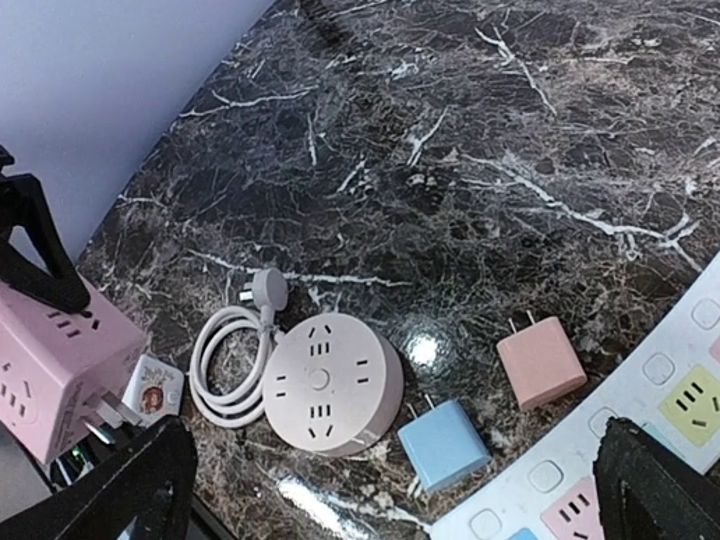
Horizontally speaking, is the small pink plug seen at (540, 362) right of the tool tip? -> yes
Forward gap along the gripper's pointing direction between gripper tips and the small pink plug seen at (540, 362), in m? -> approx. 0.134 meters
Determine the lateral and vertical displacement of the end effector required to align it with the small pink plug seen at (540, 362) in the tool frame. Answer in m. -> right: 0.083 meters and down: 0.104 meters
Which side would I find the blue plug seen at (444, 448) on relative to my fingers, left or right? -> right
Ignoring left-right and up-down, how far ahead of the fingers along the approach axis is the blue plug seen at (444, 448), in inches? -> approx. 4.2 inches
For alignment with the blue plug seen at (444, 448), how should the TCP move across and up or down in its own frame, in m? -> right: 0.027 meters and down: 0.147 meters
